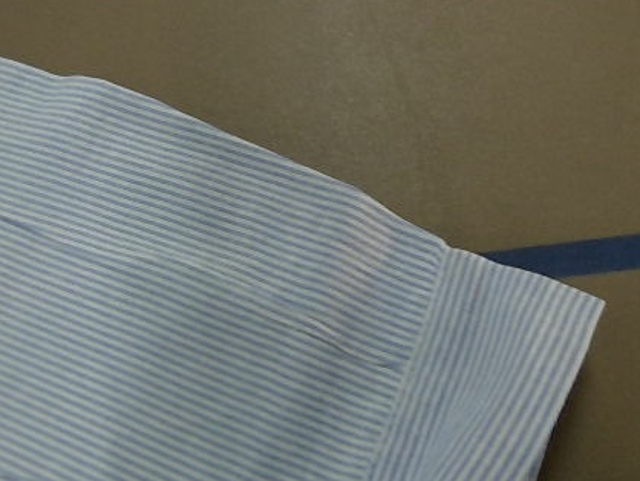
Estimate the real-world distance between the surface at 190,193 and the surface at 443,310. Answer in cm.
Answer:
The distance separating the surface at 190,193 and the surface at 443,310 is roughly 8.3 centimetres.
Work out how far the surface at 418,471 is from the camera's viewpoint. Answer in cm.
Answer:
Looking through the camera, the surface at 418,471 is about 17.9 centimetres away.
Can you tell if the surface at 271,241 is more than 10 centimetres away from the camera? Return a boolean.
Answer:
True
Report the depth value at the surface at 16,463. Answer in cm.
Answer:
Measured from the camera, the surface at 16,463 is 19.4 centimetres away.
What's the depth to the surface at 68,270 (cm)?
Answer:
In this image, the depth of the surface at 68,270 is roughly 21.1 centimetres.
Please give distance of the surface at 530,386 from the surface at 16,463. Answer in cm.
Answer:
The surface at 530,386 and the surface at 16,463 are 13.9 centimetres apart.
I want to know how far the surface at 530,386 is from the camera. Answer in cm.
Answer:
Looking through the camera, the surface at 530,386 is about 18.0 centimetres away.
